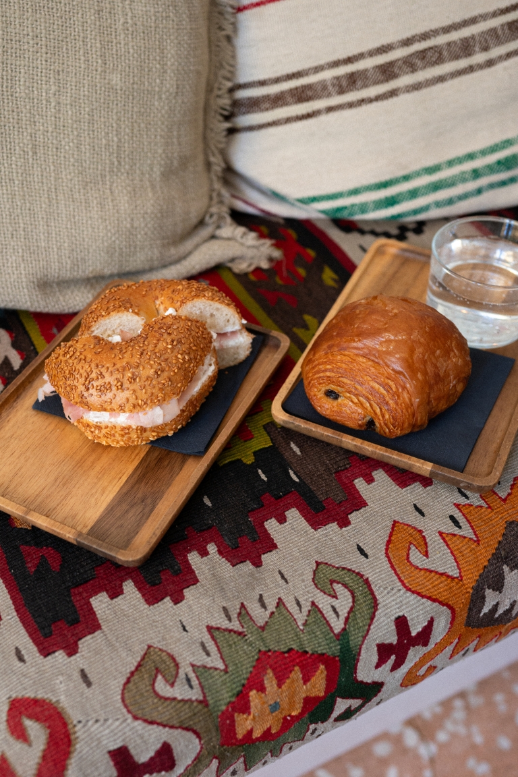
**Question:** Distance, the golden brown pastry crust seen at <386, 366> to the bagel bottom half seen at <146, 432>?
[A] 6.7 centimetres
[B] 14.6 centimetres
[C] 3.1 centimetres
**Answer:** [B]

**Question:** Estimate the camera's range to the golden brown pastry crust seen at <386, 366>.
[A] 54.0 centimetres
[B] 112.1 centimetres
**Answer:** [A]

**Question:** What's the range from the camera to the bagel bottom half seen at <146, 432>?
[A] 32.0 centimetres
[B] 94.9 centimetres
[C] 55.1 centimetres
**Answer:** [C]

**Question:** Compute the depth of the sesame seed bagel sandwich seen at <135, 381> in camera coordinates.
[A] 15.6 centimetres
[B] 28.9 centimetres
[C] 53.5 centimetres
**Answer:** [C]

